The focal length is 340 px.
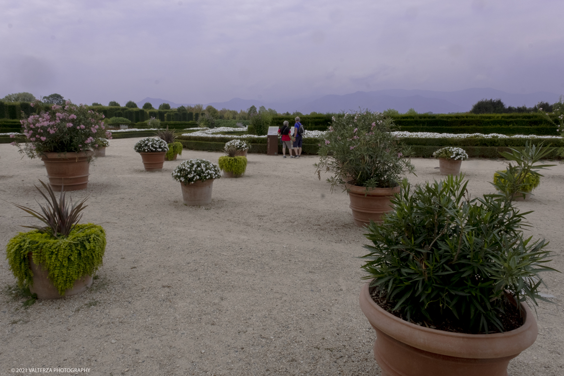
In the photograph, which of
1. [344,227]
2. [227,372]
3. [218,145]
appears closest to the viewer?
[227,372]

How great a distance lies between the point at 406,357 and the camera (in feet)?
5.35

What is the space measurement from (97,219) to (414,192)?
4.68 meters

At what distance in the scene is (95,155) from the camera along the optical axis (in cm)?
1239

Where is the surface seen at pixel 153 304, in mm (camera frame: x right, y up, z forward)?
(-1051, -951, 2781)

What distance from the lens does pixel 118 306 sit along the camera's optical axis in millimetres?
2748

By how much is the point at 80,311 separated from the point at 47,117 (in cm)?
526

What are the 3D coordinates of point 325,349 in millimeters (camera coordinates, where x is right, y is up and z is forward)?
(288, -1070, 2256)

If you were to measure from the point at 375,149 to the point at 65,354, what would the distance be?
3989mm

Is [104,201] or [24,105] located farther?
[24,105]

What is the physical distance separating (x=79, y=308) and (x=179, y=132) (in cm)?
2192

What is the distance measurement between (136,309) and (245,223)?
244 centimetres

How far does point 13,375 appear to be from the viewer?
78.4 inches

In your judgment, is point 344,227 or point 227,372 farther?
point 344,227

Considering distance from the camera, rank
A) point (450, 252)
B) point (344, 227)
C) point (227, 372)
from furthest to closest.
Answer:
point (344, 227)
point (227, 372)
point (450, 252)

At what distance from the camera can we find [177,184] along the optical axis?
25.7 feet

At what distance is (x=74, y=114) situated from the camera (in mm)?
6727

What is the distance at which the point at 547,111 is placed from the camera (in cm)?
2752

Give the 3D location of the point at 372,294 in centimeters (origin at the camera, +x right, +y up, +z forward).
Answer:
(52, -61, 195)

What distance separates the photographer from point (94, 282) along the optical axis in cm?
312

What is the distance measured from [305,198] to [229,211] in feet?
5.54

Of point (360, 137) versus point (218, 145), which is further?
point (218, 145)

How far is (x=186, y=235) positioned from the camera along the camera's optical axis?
4.44 metres
